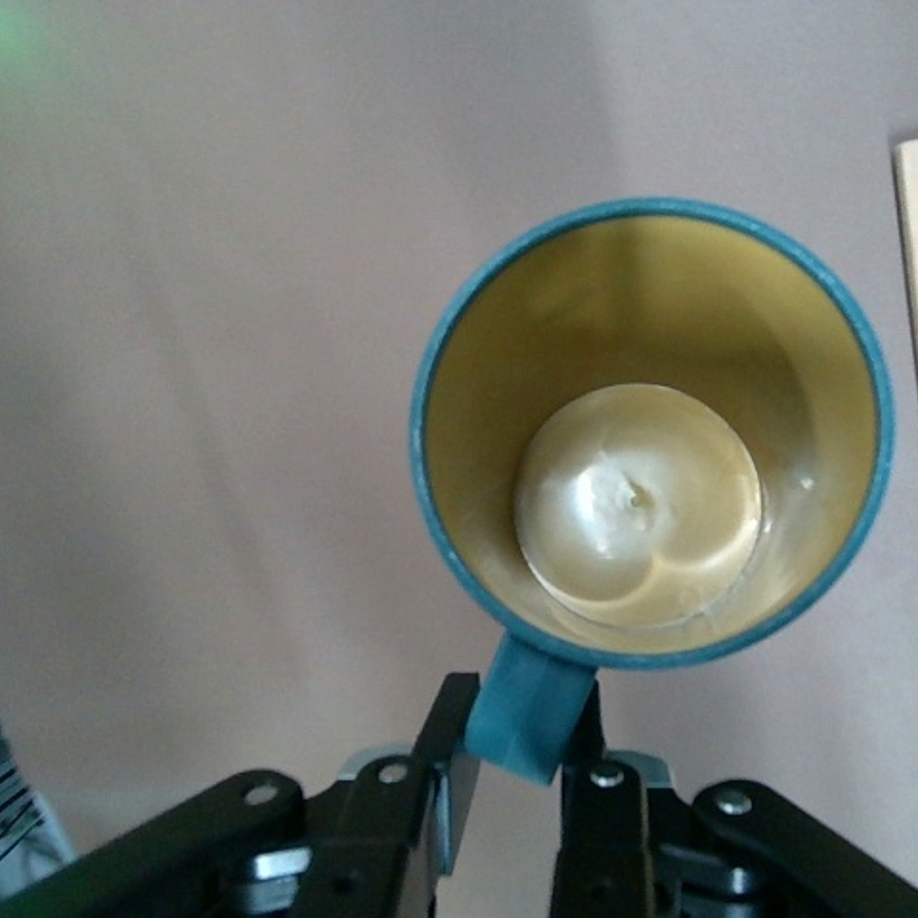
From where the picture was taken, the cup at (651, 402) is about eight inches away.
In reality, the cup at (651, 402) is three inches wide.
